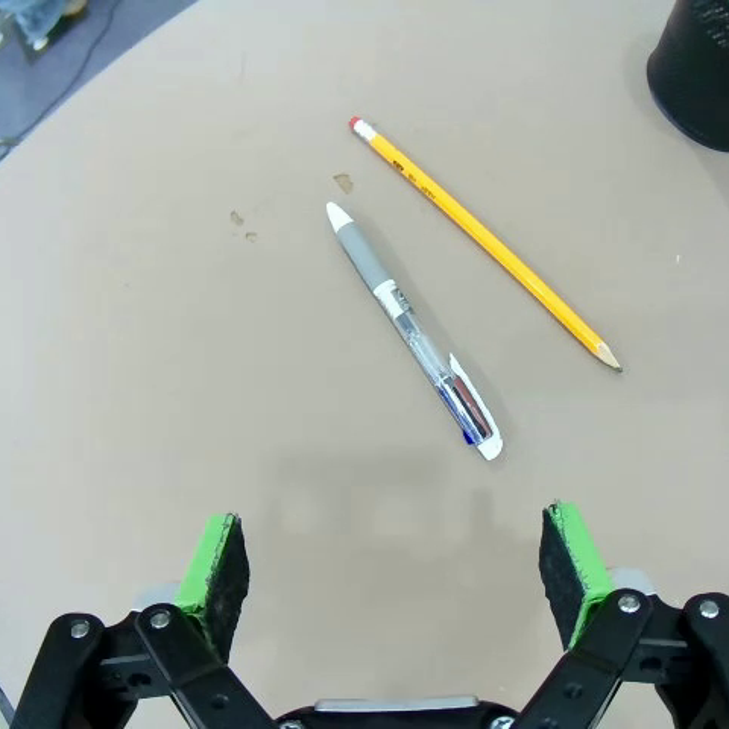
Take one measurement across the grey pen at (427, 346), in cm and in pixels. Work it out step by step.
True size ~ 14.0 cm
Edge pixels: (336, 205), (497, 454)
Size in pixels = sqrt((497 - 336)**2 + (454 - 205)**2) = 297 px
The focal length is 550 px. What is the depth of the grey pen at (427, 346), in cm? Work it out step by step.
Distance = focal length * true size / size in pixels = 550 * 14.0 / 297 = 25.9 cm
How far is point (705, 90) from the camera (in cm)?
20.6
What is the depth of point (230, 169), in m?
0.276
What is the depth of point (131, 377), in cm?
27.0
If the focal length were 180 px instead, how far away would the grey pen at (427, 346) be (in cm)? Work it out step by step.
Distance = focal length * true size / size in pixels = 180 * 14.0 / 297 = 8.5 cm
